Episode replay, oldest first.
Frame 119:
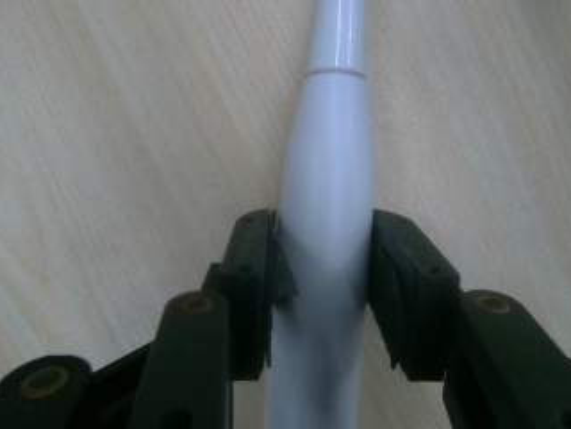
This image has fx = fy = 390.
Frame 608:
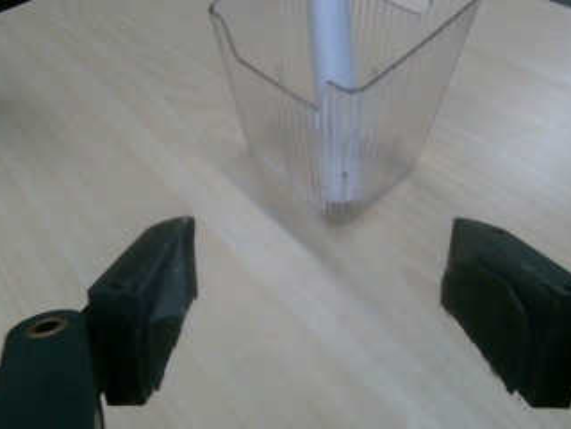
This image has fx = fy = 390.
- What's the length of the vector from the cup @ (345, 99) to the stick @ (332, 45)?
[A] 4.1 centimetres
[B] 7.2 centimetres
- B
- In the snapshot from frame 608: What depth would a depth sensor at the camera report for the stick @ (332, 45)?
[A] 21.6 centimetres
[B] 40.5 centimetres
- A
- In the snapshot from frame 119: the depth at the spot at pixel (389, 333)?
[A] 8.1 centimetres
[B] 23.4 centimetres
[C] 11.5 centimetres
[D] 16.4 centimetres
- A
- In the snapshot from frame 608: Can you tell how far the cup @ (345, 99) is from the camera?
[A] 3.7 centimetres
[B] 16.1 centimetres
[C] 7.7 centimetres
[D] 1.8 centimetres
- B
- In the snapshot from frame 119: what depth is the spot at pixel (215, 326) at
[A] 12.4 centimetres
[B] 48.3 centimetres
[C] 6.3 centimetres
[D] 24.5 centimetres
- C
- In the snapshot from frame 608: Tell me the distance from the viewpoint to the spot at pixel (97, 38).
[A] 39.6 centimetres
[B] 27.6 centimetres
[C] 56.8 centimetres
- A
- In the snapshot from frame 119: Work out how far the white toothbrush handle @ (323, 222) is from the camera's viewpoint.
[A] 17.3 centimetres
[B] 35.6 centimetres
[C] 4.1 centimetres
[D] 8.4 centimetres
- D
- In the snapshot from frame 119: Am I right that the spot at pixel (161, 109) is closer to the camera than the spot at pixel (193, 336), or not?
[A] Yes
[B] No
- B
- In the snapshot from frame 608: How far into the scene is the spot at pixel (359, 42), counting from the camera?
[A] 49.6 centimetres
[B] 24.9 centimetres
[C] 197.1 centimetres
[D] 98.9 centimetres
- B
